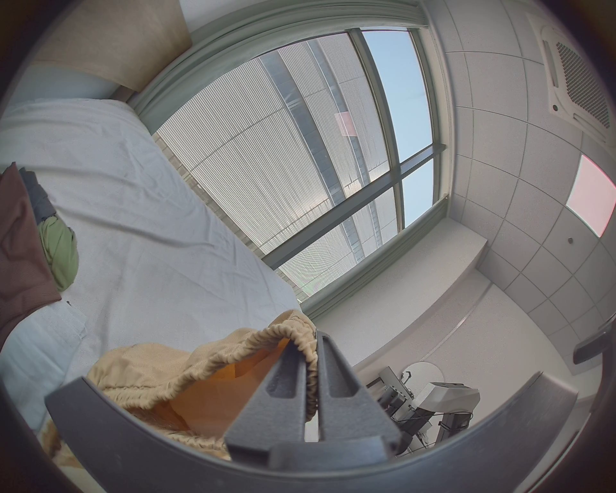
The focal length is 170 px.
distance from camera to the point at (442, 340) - 1.9 meters
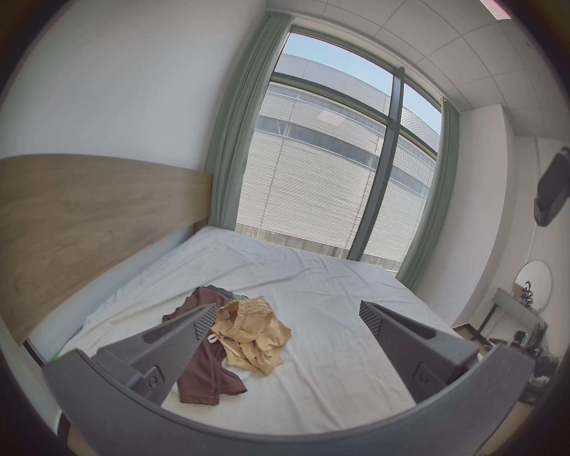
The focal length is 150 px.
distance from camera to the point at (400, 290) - 1.1 meters
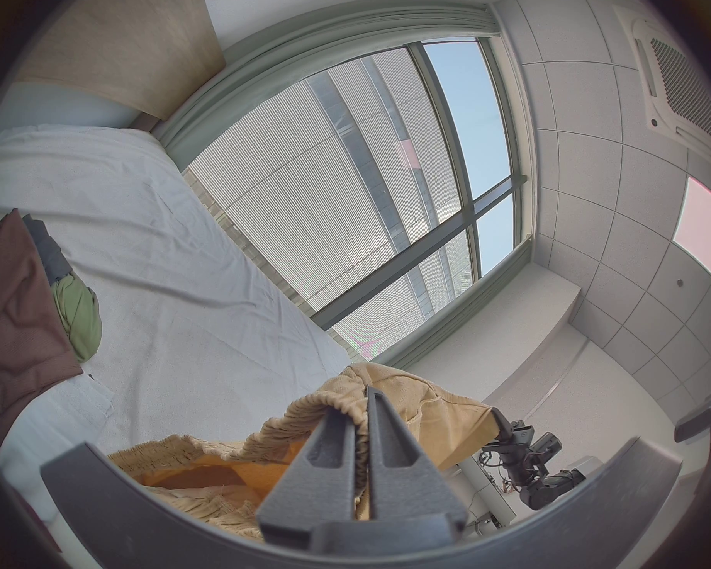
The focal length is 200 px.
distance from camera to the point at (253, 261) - 1.2 meters
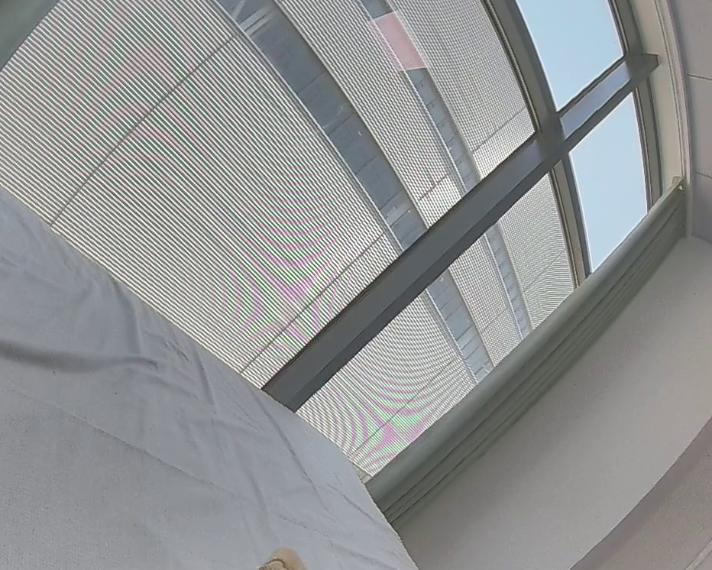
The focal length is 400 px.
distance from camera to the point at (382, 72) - 1.3 meters
